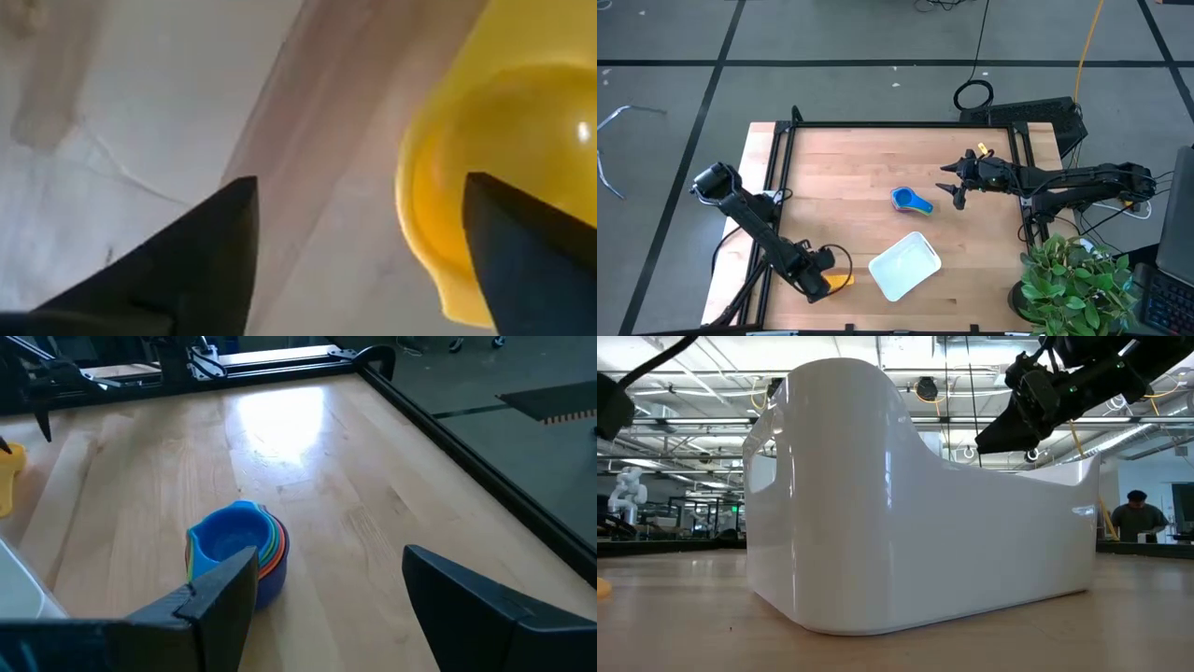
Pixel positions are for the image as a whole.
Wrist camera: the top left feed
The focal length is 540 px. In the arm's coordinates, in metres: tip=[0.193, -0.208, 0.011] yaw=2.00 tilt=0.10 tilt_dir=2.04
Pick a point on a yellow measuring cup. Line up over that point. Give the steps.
Yellow measuring cup: at (556, 119)
Spot straight below the gripper: (339, 148)
Offset right in the image ≈ 0.043 m
Offset up in the image ≈ 0.014 m
Image right, in the arm's axes = (cos(yaw), sin(yaw)) = (cos(2.00), sin(2.00)) = (-0.416, 0.909)
Image up, in the arm's axes = (-sin(yaw), cos(yaw)) = (-0.909, -0.416)
Move = offset right × image right + offset up × image up = 0.043 × (-0.416, 0.909) + 0.014 × (-0.909, -0.416) = (-0.031, 0.033) m
New position = tip + move = (0.193, -0.208) + (-0.031, 0.033) = (0.162, -0.175) m
Distance to move = √((-0.031)² + 0.033²) = 0.045 m
Lined up before the move (within 0.02 m)? 0.045 ≥ 0.02, so no
